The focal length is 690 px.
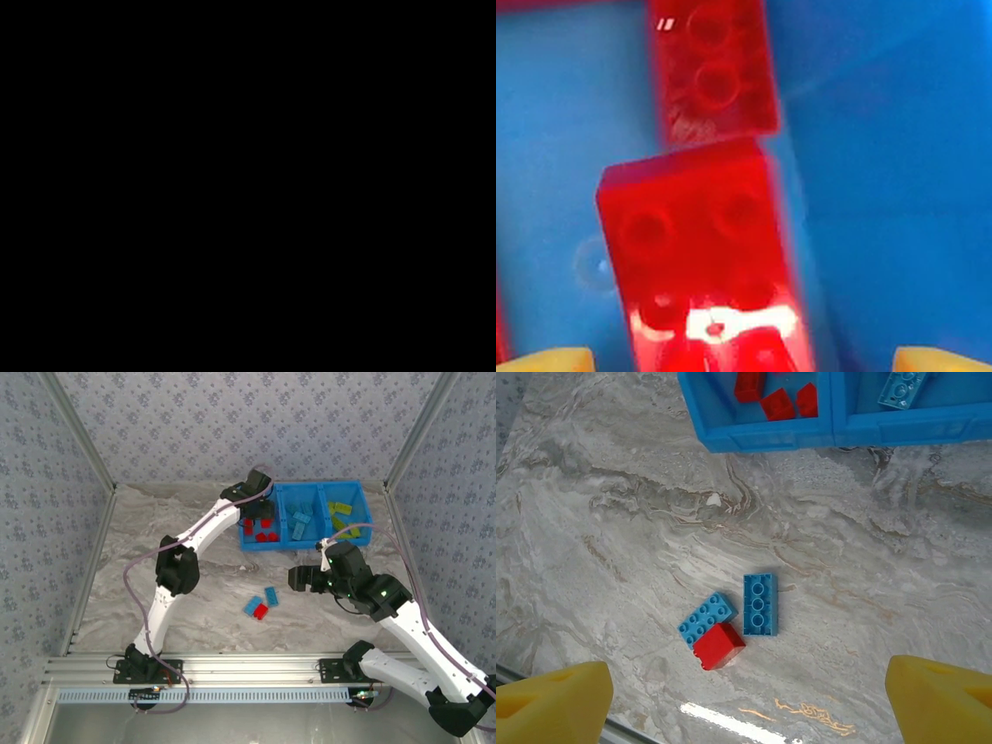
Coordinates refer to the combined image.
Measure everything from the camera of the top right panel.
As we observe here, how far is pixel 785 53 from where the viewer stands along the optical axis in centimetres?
19.9

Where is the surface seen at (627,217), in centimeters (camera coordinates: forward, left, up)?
(13.8, 2.3, -0.6)

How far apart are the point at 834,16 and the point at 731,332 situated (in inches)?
3.06

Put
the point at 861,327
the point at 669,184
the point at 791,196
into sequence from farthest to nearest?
the point at 791,196 → the point at 861,327 → the point at 669,184

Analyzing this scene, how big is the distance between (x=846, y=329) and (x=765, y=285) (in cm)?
6.6

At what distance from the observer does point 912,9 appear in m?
0.131

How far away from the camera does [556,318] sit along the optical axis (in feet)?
0.643

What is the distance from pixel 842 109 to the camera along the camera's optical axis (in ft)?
0.562

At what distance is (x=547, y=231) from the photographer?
196mm

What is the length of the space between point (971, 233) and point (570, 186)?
116mm

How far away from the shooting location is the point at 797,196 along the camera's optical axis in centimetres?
21.2

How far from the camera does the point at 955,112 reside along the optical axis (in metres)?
0.126

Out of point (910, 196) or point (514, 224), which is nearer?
point (910, 196)

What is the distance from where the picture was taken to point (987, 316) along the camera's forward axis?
13.2 centimetres

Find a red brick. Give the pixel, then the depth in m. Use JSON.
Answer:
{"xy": [697, 250], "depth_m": 0.141}

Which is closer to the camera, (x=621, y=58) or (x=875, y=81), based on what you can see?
(x=875, y=81)

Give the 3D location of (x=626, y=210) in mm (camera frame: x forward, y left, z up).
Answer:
(138, 24, -5)

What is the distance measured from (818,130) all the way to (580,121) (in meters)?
0.069
